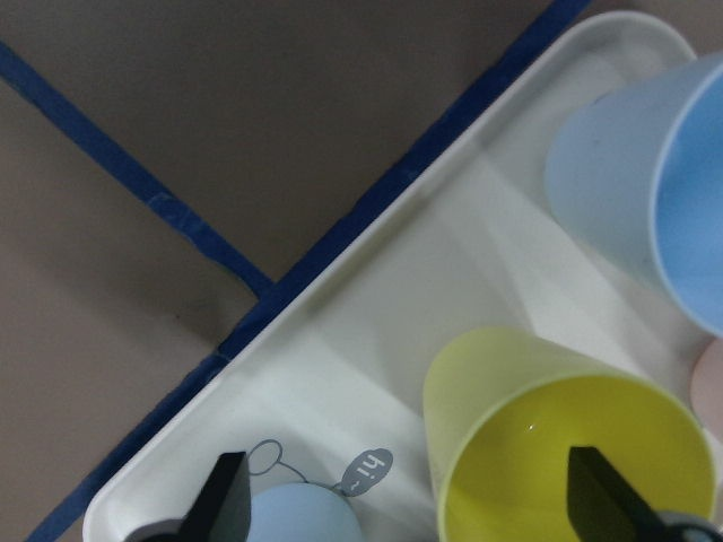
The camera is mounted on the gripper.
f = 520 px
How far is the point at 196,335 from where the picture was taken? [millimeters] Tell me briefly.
The range from the camera to the point at 196,335 is 204 mm.
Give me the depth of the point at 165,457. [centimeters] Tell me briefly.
The depth of the point at 165,457 is 21 cm.
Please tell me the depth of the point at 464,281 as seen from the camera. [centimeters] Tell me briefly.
The point at 464,281 appears at a camera distance of 21 cm.
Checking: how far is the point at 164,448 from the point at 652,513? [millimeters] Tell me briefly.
The point at 164,448 and the point at 652,513 are 173 mm apart.
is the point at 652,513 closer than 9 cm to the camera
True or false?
False
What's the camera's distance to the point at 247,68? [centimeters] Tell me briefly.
The depth of the point at 247,68 is 18 cm.
